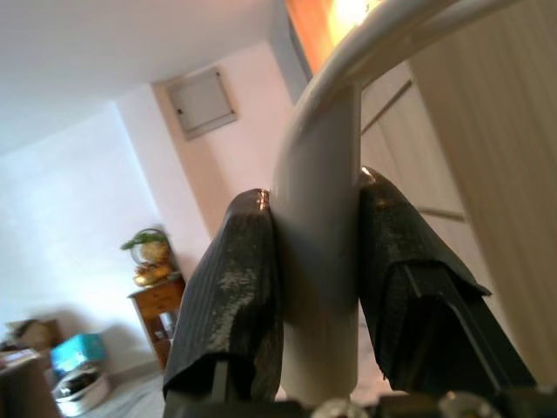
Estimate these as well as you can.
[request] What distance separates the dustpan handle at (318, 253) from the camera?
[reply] Approx. 74 millimetres.
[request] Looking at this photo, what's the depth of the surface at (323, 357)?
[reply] Approx. 82 millimetres.
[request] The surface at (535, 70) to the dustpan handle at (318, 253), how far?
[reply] Approx. 801 millimetres.
